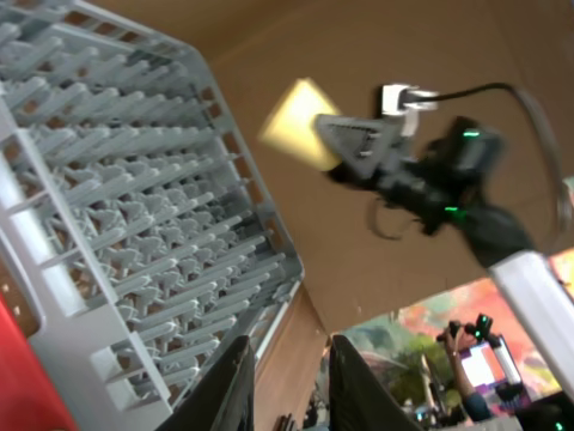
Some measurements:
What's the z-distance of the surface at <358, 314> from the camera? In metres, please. approximately 1.002 metres
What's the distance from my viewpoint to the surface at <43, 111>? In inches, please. approximately 16.6 inches
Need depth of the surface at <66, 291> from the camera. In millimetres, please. approximately 333 millimetres
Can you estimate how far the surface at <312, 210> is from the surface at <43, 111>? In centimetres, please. approximately 62.9 centimetres
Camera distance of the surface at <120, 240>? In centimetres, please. approximately 45.4 centimetres
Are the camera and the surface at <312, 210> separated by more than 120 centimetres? no
